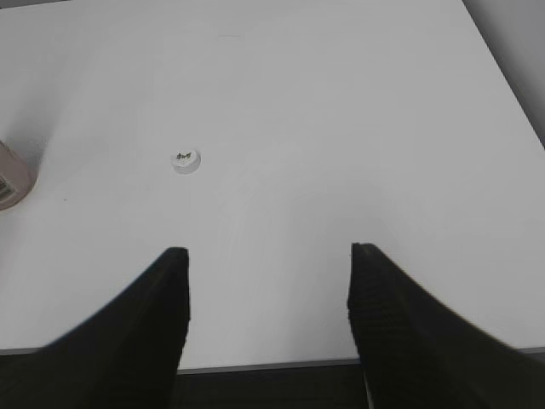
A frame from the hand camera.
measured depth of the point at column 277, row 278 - 322 millimetres
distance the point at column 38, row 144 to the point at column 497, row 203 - 425 millimetres
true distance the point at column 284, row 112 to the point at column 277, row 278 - 179 millimetres
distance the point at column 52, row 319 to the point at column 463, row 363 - 319 millimetres
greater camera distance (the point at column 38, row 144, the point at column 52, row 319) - the point at column 38, row 144
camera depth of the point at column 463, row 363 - 66 millimetres
